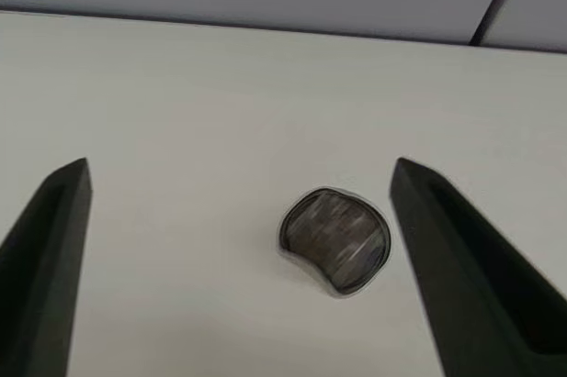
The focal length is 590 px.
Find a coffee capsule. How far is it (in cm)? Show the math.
Position in the image: (334, 239)
Edges: (295, 203), (379, 269)
Apparent size = sqrt((379 - 295)**2 + (269 - 203)**2) = 107 px
Physical size ~ 3.2 cm
Depth = focal length * physical size / apparent size = 590 * 3.2 / 107 = 17.6 cm
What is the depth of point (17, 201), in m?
0.226
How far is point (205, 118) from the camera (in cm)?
22.7
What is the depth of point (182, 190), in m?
0.218
